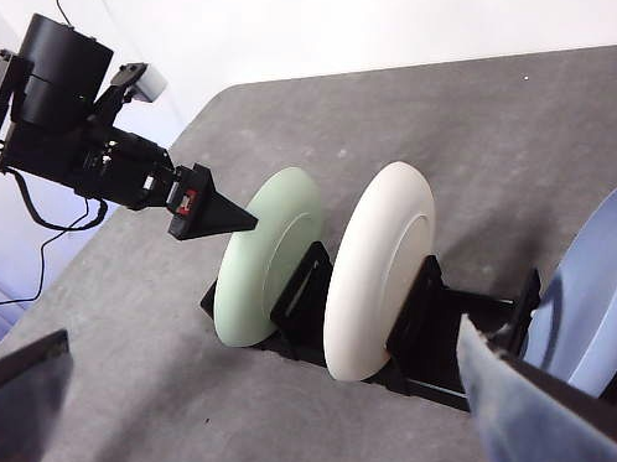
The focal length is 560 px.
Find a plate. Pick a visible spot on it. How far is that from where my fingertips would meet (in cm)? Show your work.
Where the fingertips would meet: pixel (270, 346), depth ≈ 13.4 cm
Plate: pixel (387, 243), depth ≈ 39.7 cm
Forward = object depth - fingertip depth = 39.7 - 13.4 = 26.3 cm
Right of the fingertips ≈ 8.3 cm
Down from the fingertips ≈ -2.2 cm
Total distance = √(forward² + right² + down²) = √(26.3² + 8.3² + (-2.2)²) = 27.7 cm
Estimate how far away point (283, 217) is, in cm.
50.0
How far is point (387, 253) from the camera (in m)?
0.399
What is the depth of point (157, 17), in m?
1.143
